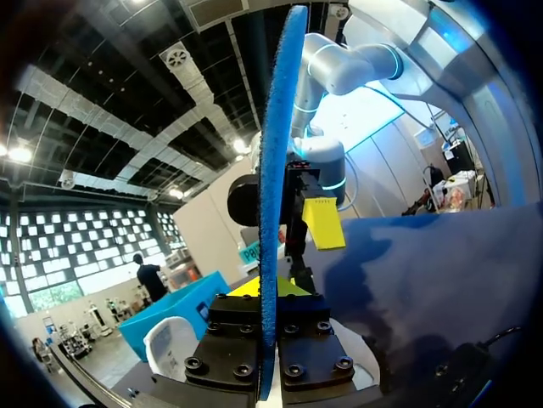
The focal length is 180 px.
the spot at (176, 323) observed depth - 12 cm.
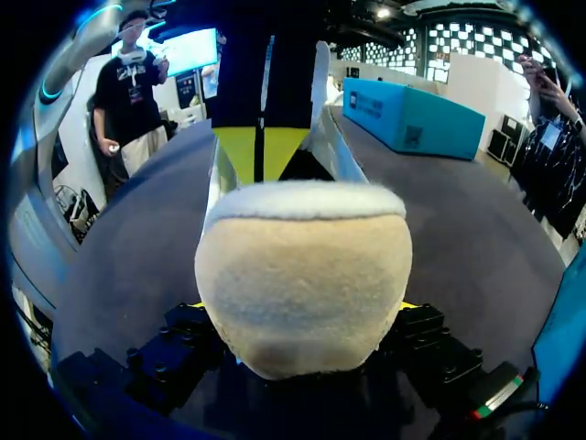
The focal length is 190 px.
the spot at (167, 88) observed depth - 261 cm.
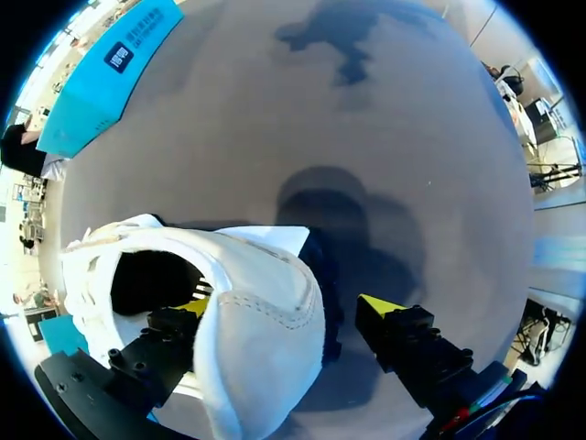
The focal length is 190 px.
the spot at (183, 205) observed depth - 16 cm.
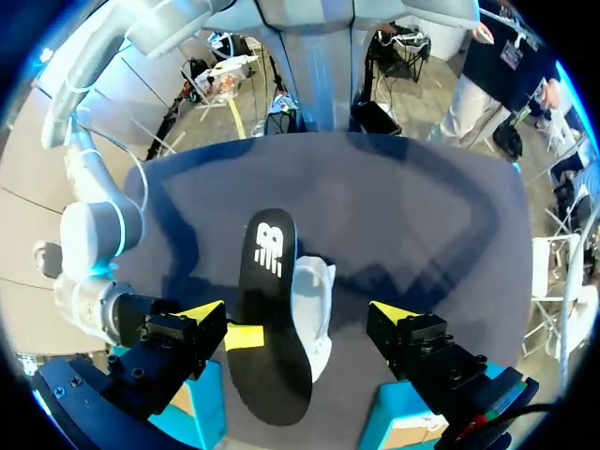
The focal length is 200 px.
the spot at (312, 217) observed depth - 45 cm.
